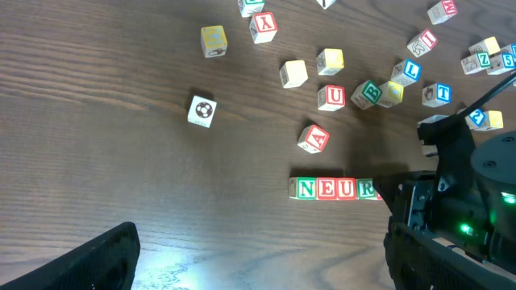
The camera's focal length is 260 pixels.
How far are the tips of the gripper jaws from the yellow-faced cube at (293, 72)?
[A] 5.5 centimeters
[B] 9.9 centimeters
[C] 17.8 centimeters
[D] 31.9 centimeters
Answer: [D] 31.9 centimeters
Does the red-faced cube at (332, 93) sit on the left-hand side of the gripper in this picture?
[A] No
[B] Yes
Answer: [A] No
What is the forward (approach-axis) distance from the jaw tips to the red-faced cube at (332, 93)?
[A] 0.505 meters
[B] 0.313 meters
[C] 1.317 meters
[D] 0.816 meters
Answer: [B] 0.313 meters
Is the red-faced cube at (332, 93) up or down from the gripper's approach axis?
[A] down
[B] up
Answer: [A] down
